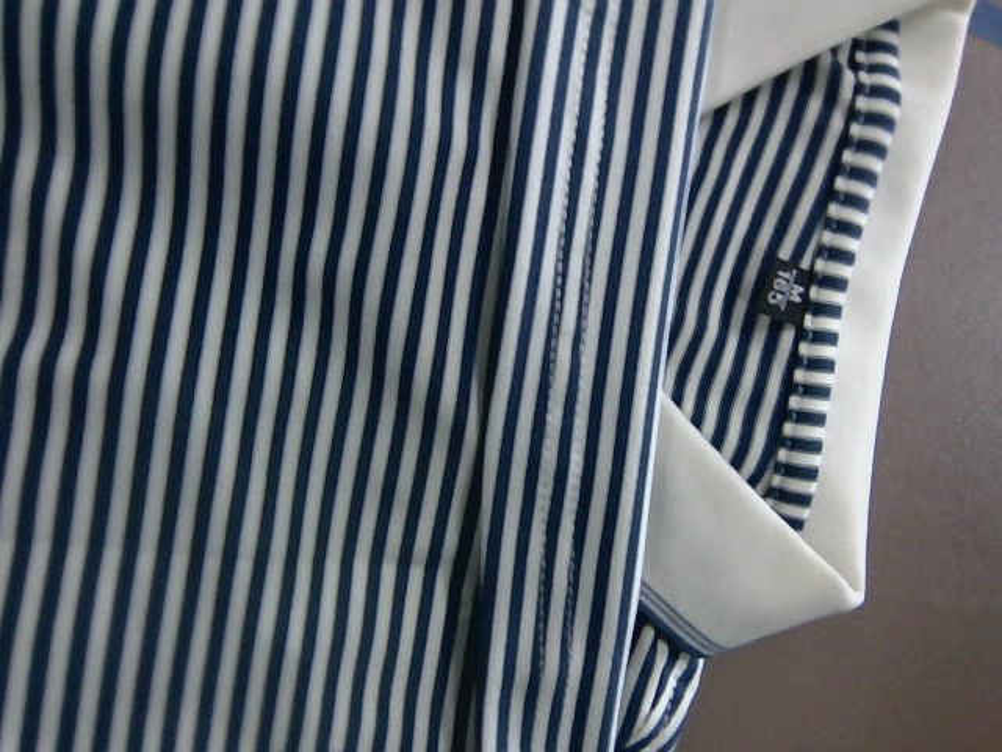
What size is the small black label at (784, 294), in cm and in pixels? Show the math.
Real size ≈ 1.4 cm
Endpoints: (776, 319), (794, 266)
Apparent size = √((794 − 776)² + (319 − 266)²) = 56 px
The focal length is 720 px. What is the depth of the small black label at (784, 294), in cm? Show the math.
Depth = focal length × real size ÷ apparent size = 720 × 1.4 ÷ 56 = 18.0 cm
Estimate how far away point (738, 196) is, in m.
0.175
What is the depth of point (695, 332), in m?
0.176
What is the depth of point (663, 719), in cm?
17.4
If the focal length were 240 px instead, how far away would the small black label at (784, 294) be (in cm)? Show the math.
Depth = focal length × real size ÷ apparent size = 240 × 1.4 ÷ 56 = 6.0 cm
